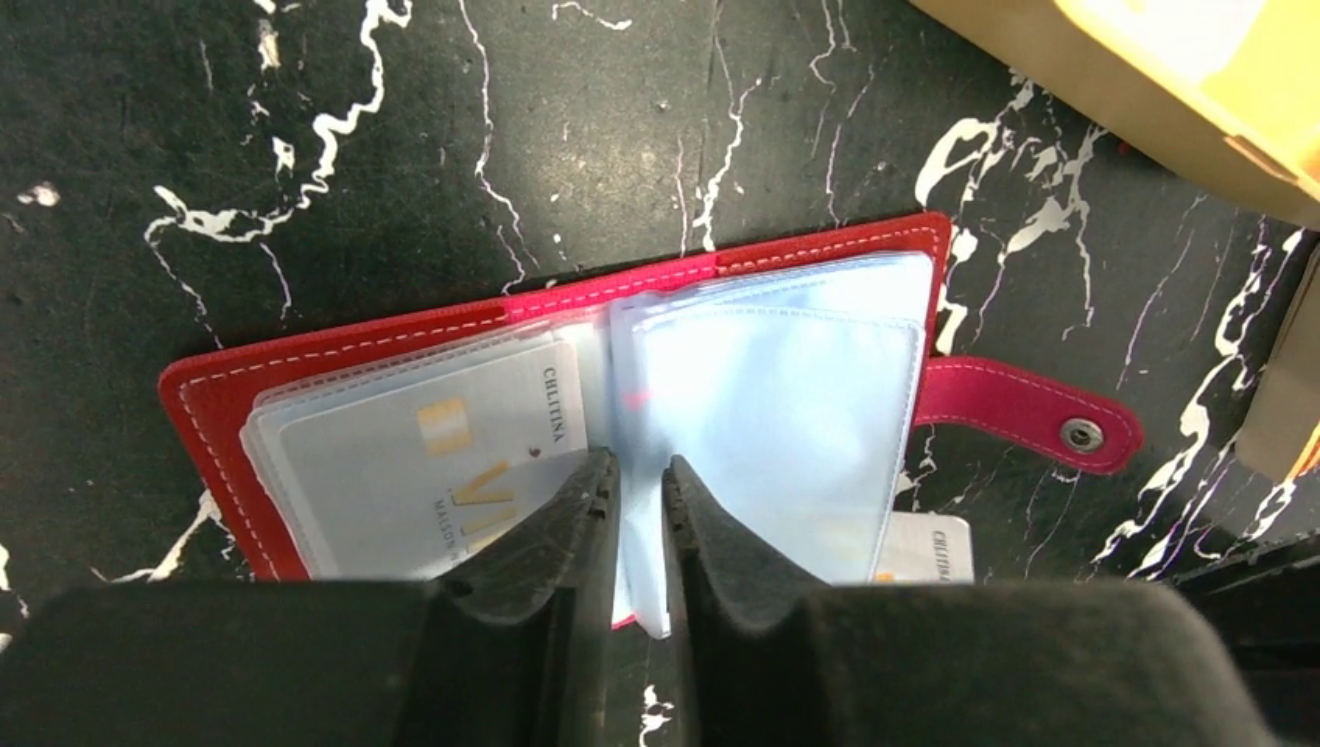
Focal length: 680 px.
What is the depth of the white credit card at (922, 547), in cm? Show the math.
Actual size ≈ 1.8 cm
Edge pixels: (881, 547), (970, 547)
Size in pixels = 970 - 881 = 89 px
Distance from the camera = focal length · actual size / size in pixels = 680 · 1.8 / 89 = 13.8 cm
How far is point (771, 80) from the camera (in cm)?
12.2
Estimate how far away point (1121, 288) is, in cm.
19.0
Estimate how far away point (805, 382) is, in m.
0.148
